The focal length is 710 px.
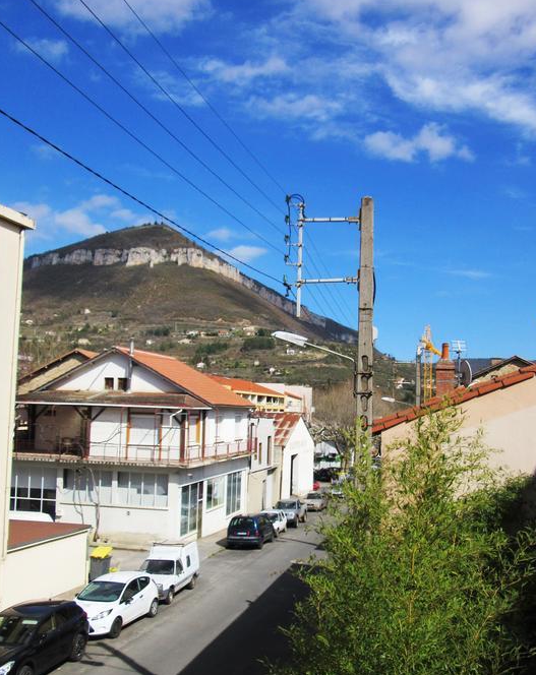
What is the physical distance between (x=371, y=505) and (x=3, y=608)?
15132 mm

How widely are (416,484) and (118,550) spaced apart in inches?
960

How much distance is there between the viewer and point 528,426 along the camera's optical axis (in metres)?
11.2

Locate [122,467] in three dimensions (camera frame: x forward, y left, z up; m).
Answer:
(29.77, 6.02, -5.38)

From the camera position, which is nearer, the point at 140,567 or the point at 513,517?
the point at 513,517

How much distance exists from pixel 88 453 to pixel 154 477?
3020 millimetres

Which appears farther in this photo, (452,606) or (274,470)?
(274,470)

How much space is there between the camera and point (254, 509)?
39793mm

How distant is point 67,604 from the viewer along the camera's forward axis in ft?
53.7

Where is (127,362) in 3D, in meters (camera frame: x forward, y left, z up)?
(31.78, 6.21, -1.11)

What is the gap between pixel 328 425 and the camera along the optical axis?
69793mm

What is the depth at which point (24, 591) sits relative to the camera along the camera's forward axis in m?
19.8

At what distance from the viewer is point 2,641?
1459 cm

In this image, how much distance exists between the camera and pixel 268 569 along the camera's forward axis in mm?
26995

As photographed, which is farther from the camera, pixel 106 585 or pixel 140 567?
pixel 140 567

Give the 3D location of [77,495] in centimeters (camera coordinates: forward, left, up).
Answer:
(3047, 805, -670)

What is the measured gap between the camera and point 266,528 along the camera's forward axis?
3242 centimetres

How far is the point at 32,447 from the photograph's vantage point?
32.0m

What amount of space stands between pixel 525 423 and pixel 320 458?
6259 cm

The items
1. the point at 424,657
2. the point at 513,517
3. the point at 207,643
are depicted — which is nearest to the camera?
the point at 424,657

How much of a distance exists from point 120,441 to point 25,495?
16.8ft

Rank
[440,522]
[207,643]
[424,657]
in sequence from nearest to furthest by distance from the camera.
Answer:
[424,657] < [440,522] < [207,643]

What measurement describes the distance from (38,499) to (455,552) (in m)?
27.8
